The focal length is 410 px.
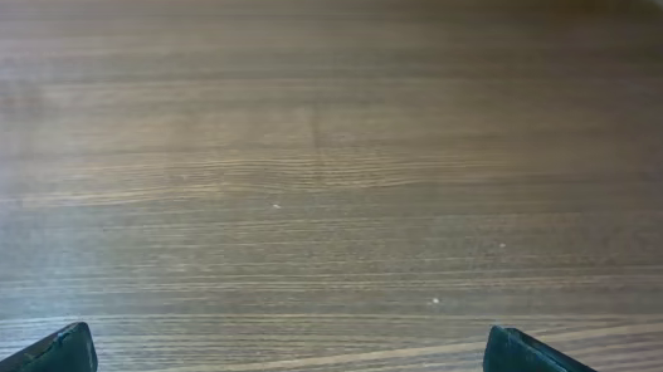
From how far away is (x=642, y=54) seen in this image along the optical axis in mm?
472

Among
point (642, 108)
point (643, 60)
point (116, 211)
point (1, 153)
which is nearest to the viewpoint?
point (116, 211)

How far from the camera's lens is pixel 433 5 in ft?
1.724

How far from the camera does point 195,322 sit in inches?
8.74

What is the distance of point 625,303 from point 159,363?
273mm

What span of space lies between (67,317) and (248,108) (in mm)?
213

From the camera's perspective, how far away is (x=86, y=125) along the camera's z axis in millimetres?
326

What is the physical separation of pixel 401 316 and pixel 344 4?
0.407 m

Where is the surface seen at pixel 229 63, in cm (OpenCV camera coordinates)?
(-10.2, -12.2, 40.3)

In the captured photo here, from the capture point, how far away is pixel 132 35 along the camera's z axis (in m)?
0.429

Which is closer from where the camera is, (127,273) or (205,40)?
(127,273)

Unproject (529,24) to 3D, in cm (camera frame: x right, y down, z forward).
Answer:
(23.4, -19.2, 50.6)

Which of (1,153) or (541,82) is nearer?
(1,153)

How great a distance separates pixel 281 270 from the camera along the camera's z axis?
0.819 feet

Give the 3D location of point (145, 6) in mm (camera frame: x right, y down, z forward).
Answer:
(-224, -215, 477)

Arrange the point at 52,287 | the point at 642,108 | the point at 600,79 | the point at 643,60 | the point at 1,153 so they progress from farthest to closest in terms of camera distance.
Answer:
the point at 643,60 → the point at 600,79 → the point at 642,108 → the point at 1,153 → the point at 52,287

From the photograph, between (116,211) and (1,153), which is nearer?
(116,211)

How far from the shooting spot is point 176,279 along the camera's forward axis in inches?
9.41

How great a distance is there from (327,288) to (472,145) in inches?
7.14

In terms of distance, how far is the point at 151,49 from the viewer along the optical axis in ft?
1.351

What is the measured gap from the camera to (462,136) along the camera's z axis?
352mm

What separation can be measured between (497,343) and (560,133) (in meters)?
0.323

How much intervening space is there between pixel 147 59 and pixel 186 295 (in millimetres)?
272
